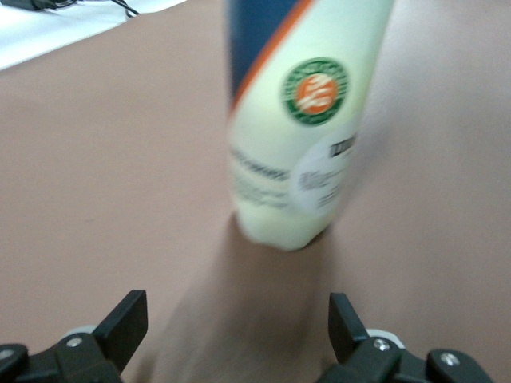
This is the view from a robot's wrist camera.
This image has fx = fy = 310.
**I need the distance from the fingertips to the can at (295, 136). Answer in a sentence.**
It's 0.096 meters.

